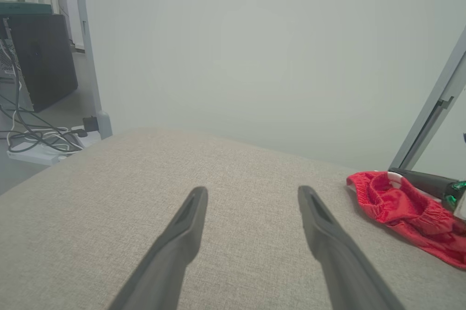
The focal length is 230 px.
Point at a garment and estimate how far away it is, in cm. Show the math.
Position in the image: (403, 208)
Endpoints: (415, 245), (440, 204)
Size in pixels = sqrt((440 - 415)**2 + (245 - 204)**2) = 48 px
Real size ~ 5.5 cm
Depth = focal length * real size / size in pixels = 230 * 5.5 / 48 = 26.4 cm
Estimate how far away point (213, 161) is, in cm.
35.9
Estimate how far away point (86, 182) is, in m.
0.28
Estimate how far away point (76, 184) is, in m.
0.27
